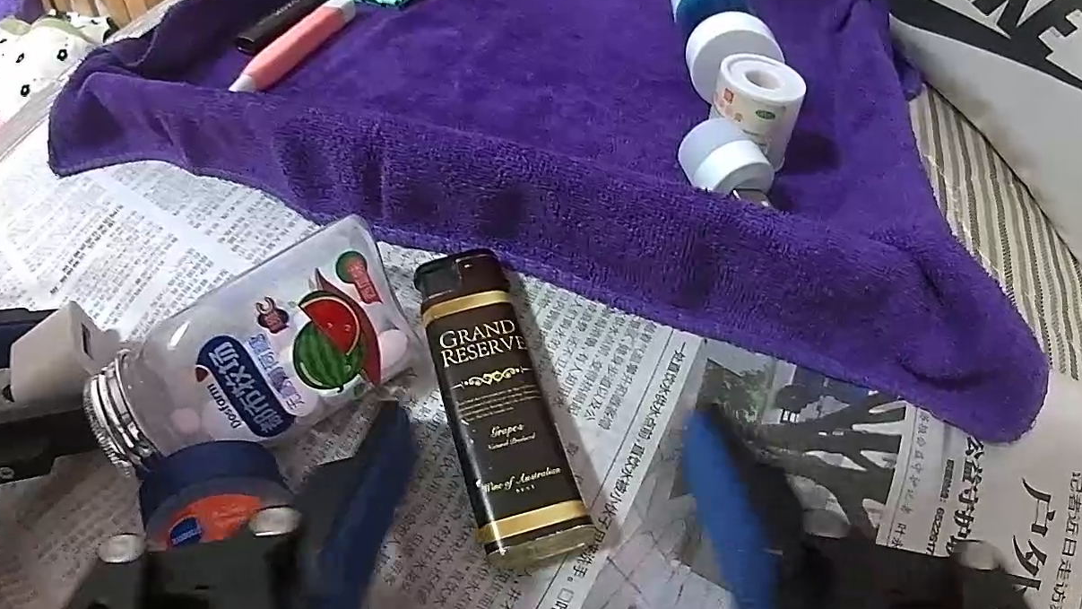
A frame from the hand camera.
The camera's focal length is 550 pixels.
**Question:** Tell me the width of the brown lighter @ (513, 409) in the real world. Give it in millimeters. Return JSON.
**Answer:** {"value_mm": 22}

